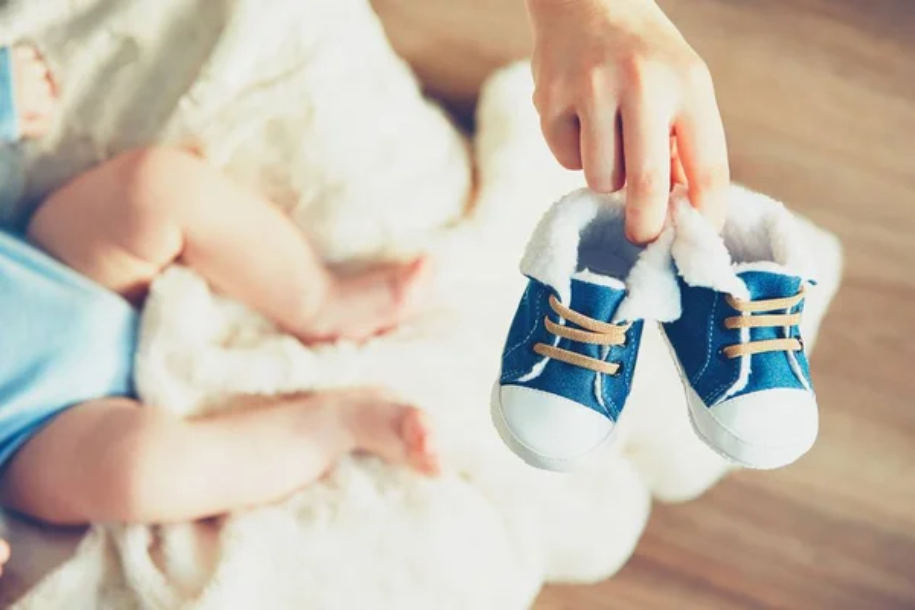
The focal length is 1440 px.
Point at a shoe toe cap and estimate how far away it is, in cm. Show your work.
Location: (551, 426)
Edges: (499, 409), (603, 443)
Span in the image = √((603 - 499)² + (443 - 409)²) = 109 px
Physical span ≈ 4.2 cm
Depth = focal length · physical span / span in the image = 1440 · 4.2 / 109 = 55.5 cm
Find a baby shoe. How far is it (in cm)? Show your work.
Location: (580, 330)
Edges: (540, 467), (616, 195)
Span in the image = √((616 - 540)² + (467 - 195)²) = 282 px
Physical span ≈ 10.9 cm
Depth = focal length · physical span / span in the image = 1440 · 10.9 / 282 = 55.7 cm
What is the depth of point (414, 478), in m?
0.668
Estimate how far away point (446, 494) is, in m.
0.666
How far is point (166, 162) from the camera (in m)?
0.664
